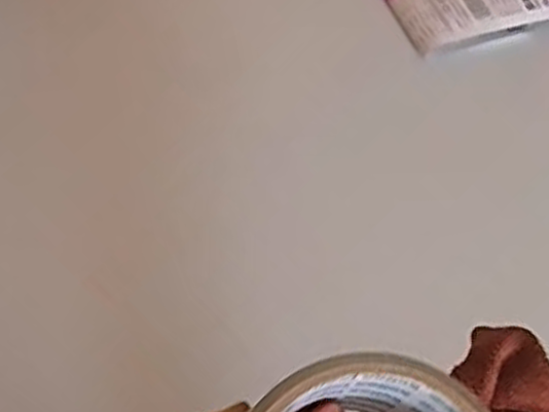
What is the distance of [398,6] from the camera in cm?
58.9

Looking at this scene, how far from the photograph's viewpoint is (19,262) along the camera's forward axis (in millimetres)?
571

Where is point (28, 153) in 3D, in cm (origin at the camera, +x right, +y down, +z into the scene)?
(-17.0, -3.6, 56.0)

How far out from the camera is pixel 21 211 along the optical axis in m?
0.566

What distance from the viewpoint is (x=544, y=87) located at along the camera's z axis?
659mm

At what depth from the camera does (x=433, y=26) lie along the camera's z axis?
571mm

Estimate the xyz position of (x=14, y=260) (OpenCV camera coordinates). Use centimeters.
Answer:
(-18.3, 3.9, 57.0)

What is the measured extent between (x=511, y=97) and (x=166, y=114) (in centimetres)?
29.8

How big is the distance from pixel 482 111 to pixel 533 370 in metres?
0.452

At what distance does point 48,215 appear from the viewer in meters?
0.572

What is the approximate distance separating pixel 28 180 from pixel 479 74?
0.381m

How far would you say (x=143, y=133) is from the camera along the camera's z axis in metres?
0.591

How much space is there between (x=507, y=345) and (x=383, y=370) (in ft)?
0.177

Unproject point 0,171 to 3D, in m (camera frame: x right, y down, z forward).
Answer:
(-0.187, -0.024, 0.555)

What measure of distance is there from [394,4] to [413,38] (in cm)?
3.8

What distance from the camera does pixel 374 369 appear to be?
0.747 feet

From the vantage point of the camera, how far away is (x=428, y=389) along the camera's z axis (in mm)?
232
